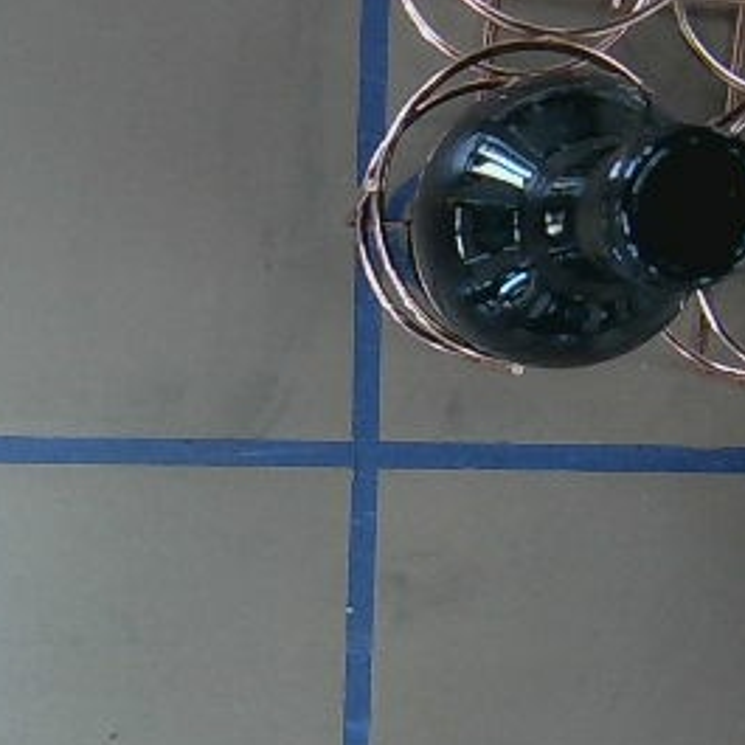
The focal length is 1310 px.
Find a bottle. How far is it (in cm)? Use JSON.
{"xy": [574, 209], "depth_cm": 26.4}
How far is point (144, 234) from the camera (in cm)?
47.8
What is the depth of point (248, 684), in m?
0.498
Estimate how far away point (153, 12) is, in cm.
46.8
